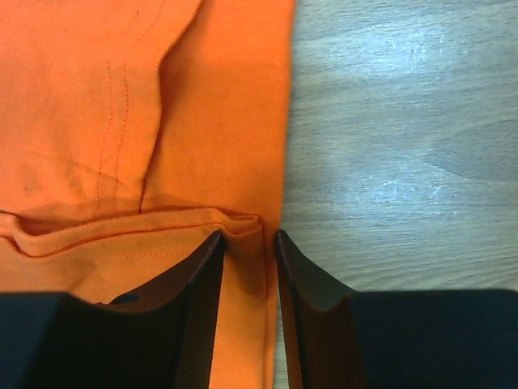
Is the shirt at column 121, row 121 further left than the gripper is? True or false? True
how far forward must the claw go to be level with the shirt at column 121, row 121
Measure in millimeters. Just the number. 29
